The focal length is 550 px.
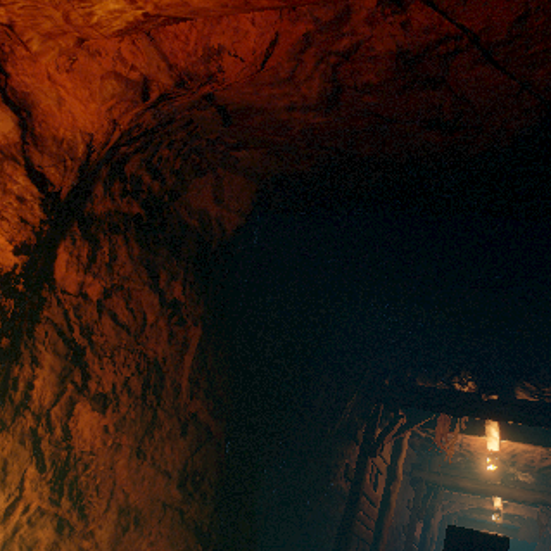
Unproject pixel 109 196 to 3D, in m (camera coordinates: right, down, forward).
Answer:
(-1.21, -0.55, 4.52)

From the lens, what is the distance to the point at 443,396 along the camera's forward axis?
373 inches

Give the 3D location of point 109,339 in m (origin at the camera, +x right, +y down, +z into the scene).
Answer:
(-1.32, 0.55, 4.68)

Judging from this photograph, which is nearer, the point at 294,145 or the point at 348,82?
the point at 348,82

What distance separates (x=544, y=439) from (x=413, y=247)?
21.7ft

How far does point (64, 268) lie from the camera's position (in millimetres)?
4280

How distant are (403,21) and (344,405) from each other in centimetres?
724

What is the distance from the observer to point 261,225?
7.57 meters

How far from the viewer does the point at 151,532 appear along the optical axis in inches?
198

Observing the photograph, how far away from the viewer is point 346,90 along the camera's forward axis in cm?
385

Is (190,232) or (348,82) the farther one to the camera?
(190,232)

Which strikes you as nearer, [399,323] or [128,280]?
[128,280]

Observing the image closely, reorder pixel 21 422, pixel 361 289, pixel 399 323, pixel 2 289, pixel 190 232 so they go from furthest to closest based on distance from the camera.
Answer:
1. pixel 399 323
2. pixel 361 289
3. pixel 190 232
4. pixel 21 422
5. pixel 2 289

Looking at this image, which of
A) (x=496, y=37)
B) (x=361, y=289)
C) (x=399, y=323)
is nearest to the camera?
(x=496, y=37)

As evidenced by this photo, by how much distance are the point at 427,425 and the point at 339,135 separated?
29.9 ft

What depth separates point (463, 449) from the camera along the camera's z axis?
13389mm

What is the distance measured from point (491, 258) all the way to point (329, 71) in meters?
3.94

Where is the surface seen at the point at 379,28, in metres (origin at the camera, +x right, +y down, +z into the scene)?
(0.57, -1.28, 3.16)

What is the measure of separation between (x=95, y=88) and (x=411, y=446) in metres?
13.9

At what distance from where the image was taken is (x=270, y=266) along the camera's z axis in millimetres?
7596

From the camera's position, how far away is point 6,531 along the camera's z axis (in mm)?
4111

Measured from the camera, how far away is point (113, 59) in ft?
11.1

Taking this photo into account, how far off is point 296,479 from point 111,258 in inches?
216
